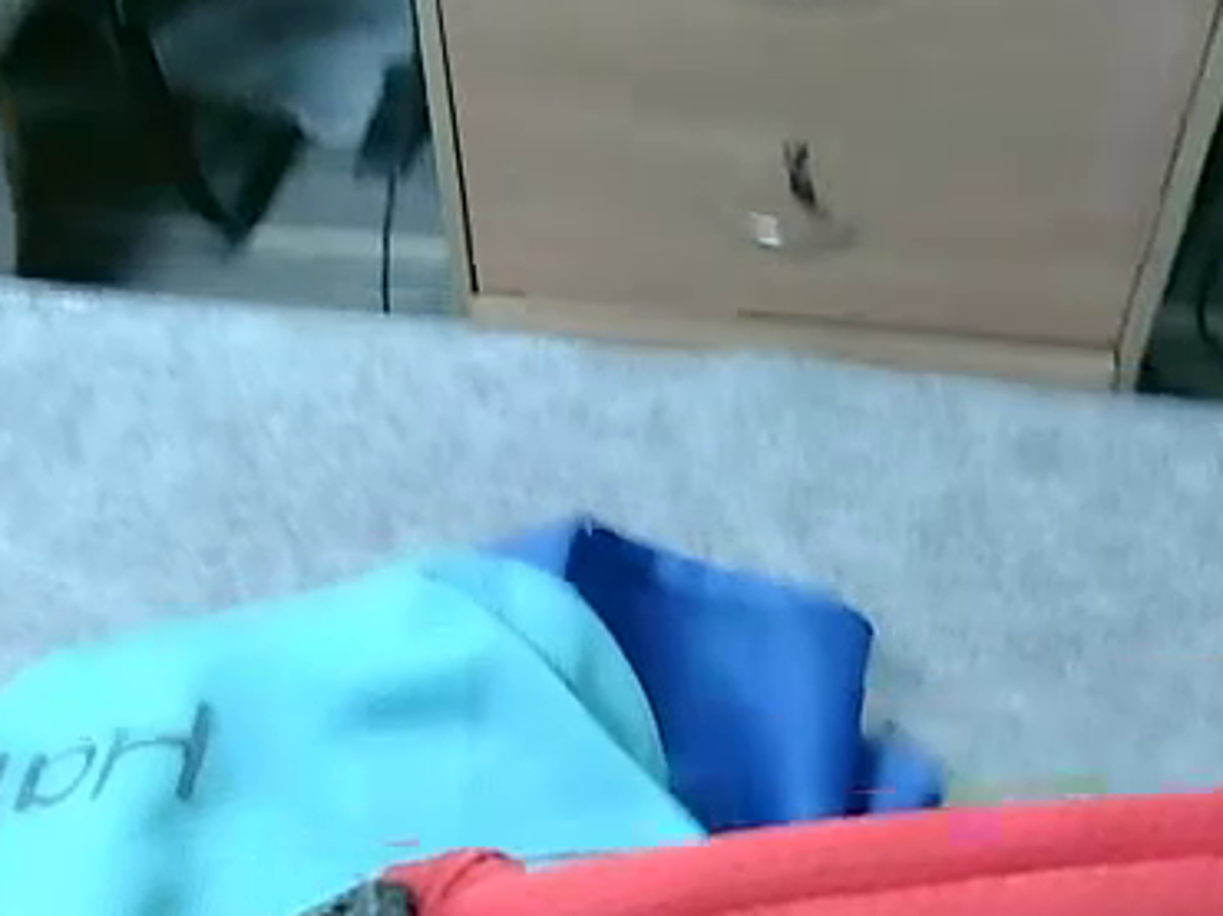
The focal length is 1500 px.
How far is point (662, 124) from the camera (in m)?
0.960
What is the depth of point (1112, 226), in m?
0.906
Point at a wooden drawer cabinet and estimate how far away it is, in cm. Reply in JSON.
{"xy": [828, 94], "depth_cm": 90.8}
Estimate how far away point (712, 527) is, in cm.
37.1
